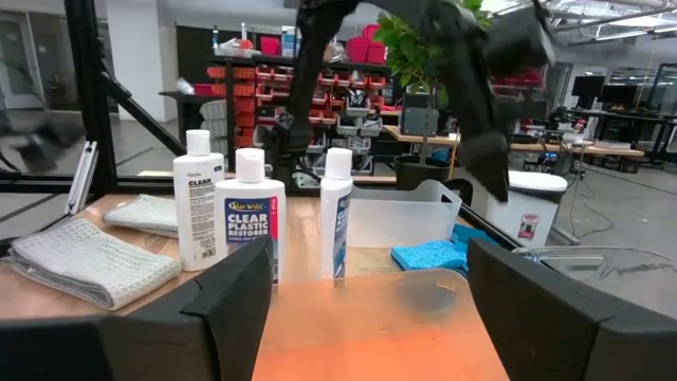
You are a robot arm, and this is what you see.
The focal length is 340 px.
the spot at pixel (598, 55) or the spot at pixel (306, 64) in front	the spot at pixel (306, 64)
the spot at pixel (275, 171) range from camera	740 mm
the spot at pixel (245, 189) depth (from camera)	316 mm
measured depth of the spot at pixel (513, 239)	564 mm
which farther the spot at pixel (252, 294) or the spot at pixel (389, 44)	the spot at pixel (389, 44)
